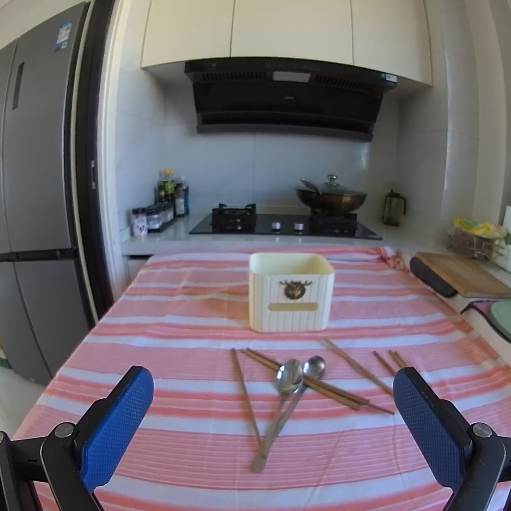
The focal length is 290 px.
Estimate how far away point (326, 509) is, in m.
0.230
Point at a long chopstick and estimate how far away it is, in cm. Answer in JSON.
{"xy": [237, 366], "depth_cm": 46.0}
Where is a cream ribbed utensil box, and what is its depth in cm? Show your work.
Location: (291, 287)
Edges: (249, 292), (332, 292)
Size in the image = 332 - 249 = 83 px
True size ~ 15.7 cm
Distance = focal length * true size / size in the image = 290 * 15.7 / 83 = 54.9 cm
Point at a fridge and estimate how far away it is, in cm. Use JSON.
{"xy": [34, 280], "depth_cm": 91.6}
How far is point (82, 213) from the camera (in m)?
0.804
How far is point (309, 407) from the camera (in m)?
0.381
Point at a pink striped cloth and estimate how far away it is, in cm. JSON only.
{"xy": [345, 497], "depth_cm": 24.3}
